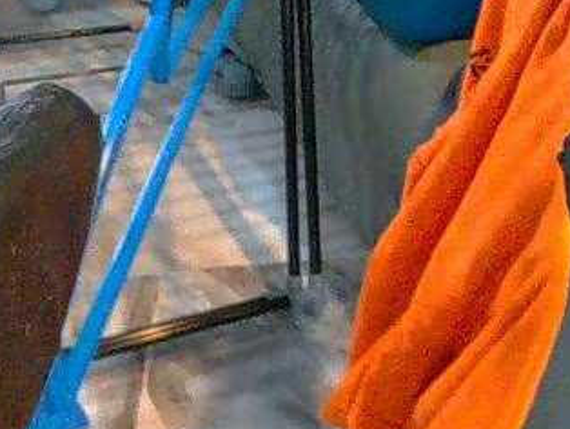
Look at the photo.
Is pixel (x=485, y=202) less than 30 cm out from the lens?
no
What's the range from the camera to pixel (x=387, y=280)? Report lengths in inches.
It's about 20.8 in away.
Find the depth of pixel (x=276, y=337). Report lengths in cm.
Pixel (x=276, y=337) sits about 108.3 cm away.
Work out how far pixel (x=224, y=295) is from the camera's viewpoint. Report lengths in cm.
Maybe 112.2 cm.
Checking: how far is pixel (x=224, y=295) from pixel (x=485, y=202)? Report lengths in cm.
Estimated: 75.0 cm.
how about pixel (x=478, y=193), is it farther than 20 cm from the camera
yes
